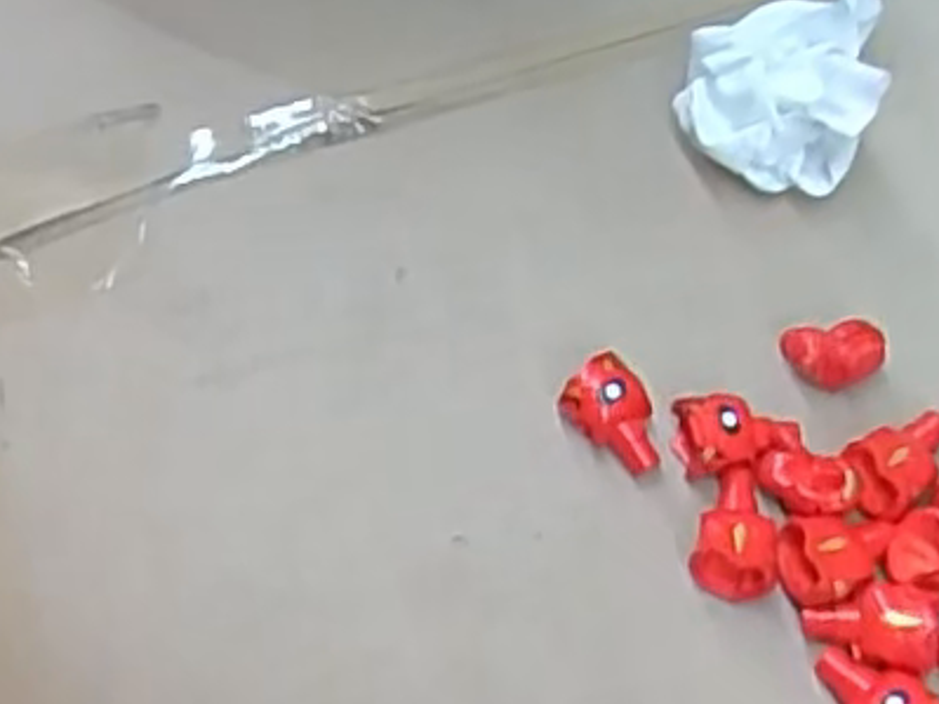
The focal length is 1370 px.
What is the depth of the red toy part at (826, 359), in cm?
29.7
